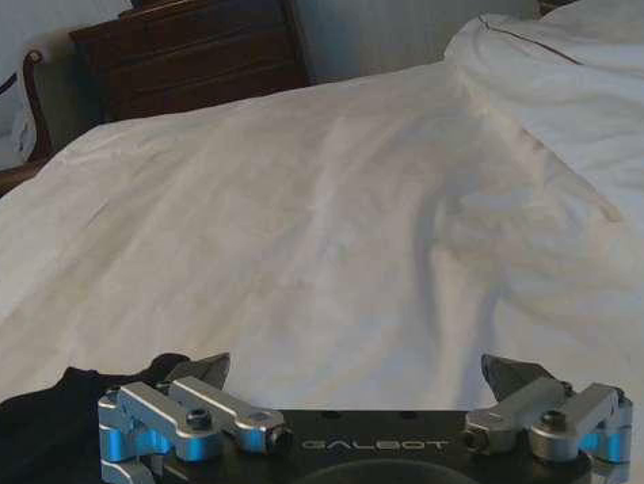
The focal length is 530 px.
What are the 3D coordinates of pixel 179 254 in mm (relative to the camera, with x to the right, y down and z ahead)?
(-185, 16, 694)

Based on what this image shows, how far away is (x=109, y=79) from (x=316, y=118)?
2.183 meters

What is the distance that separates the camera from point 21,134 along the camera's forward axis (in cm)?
288.6

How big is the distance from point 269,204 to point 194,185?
0.684ft

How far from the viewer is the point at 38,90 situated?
267.9cm

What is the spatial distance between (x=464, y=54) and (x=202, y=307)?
3.169 ft

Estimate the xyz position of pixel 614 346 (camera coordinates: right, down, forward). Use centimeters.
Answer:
(22.7, 8.1, 40.5)

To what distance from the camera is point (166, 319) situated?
566mm

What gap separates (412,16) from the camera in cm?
315.0

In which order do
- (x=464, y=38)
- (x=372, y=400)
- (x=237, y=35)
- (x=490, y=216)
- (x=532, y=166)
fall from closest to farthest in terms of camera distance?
(x=372, y=400), (x=490, y=216), (x=532, y=166), (x=464, y=38), (x=237, y=35)

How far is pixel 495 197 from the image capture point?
0.652 metres

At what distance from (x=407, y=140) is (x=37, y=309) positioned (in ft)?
1.844

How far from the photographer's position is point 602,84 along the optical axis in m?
0.668

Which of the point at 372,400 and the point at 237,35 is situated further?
the point at 237,35

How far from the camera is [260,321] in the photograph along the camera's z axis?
1.727 ft

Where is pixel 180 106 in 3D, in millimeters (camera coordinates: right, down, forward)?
(-777, -747, 2932)

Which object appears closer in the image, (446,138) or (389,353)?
(389,353)

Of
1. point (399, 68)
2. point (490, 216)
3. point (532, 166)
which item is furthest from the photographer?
point (399, 68)

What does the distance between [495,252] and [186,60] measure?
2.639 metres

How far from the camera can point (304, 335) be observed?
1.614ft

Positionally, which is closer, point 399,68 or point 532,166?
point 532,166

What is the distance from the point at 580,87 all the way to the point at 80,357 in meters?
0.699

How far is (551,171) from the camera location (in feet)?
2.223
